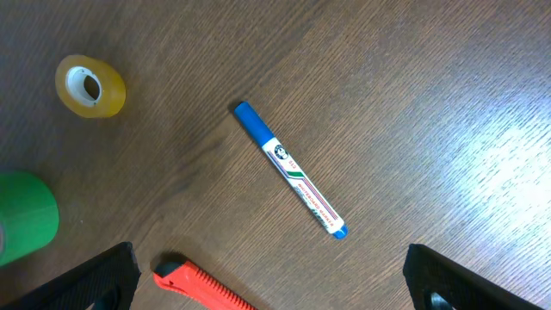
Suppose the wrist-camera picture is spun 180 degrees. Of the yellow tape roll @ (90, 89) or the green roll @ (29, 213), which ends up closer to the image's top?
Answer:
the green roll
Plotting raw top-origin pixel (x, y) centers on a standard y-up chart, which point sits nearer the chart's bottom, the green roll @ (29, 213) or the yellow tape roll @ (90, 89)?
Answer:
the yellow tape roll
